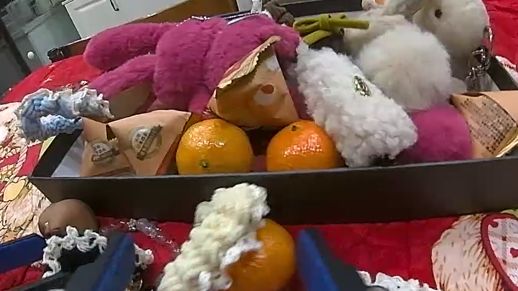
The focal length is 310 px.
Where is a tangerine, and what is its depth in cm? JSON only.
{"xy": [212, 145], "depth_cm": 15.1}
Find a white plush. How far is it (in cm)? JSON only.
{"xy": [371, 126], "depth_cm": 10.7}
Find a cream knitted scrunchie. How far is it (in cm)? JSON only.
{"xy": [226, 223], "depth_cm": 10.0}
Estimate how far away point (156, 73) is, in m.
0.200
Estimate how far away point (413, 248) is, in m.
0.118
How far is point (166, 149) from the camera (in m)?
0.172
